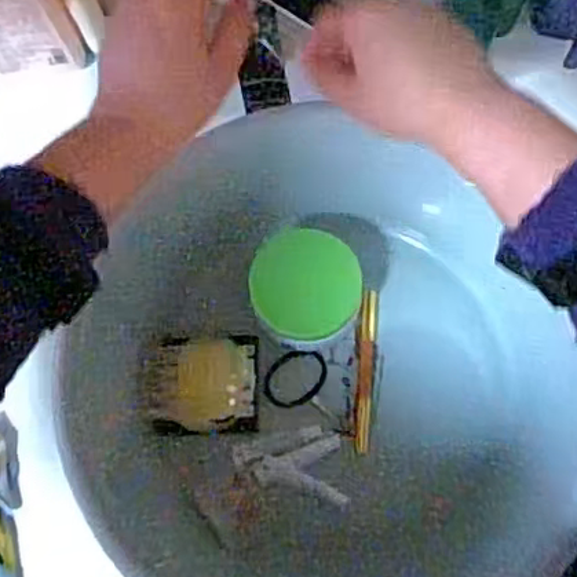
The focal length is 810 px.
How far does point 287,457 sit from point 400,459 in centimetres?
9.2

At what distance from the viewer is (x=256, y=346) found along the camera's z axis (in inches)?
27.39

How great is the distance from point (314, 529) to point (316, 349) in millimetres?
149

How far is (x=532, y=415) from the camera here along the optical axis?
0.642 meters

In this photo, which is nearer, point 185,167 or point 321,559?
point 321,559

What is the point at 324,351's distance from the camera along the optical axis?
27.58 inches

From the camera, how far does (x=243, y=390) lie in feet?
2.240

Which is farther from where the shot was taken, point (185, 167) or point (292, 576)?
point (185, 167)

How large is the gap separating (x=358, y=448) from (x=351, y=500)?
0.043 m

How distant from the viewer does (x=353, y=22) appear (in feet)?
1.423

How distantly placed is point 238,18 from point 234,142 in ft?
0.353

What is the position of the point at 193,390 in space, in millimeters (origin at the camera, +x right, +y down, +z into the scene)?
(-78, 84, 676)

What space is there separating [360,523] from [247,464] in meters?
0.102

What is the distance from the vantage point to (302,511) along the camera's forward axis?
0.647 meters

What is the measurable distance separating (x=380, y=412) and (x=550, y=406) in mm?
139

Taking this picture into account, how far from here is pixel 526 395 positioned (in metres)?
0.658

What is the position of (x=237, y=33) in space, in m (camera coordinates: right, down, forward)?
(-0.042, -0.208, 0.647)

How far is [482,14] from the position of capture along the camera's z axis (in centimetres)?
72.9

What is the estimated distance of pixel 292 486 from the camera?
0.658 metres

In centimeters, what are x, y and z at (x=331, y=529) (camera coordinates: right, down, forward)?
(3.3, 18.5, 63.4)

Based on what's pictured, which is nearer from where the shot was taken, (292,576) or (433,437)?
(292,576)
